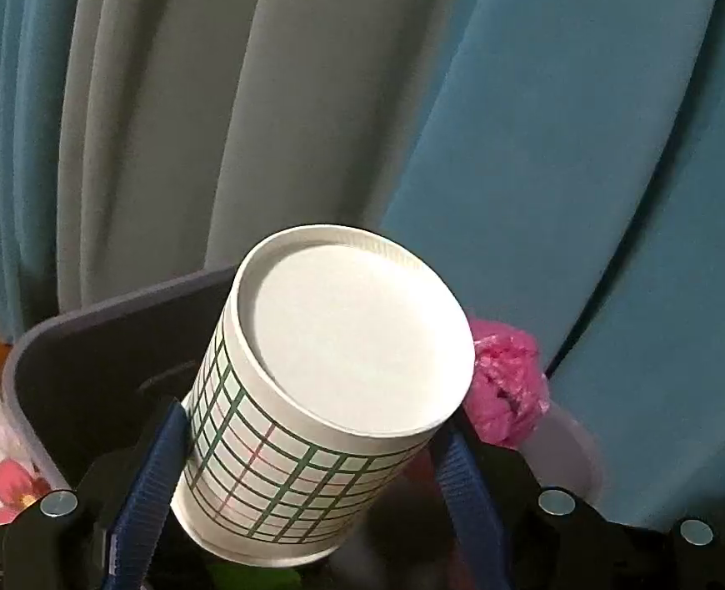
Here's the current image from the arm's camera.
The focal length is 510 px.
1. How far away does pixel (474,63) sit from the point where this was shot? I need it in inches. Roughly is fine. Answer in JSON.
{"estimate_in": 10}
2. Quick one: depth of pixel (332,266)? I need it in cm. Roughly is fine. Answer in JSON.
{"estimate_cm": 10}
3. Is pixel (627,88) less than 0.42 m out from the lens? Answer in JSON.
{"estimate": true}
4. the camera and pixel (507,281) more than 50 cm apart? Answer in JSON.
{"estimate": false}
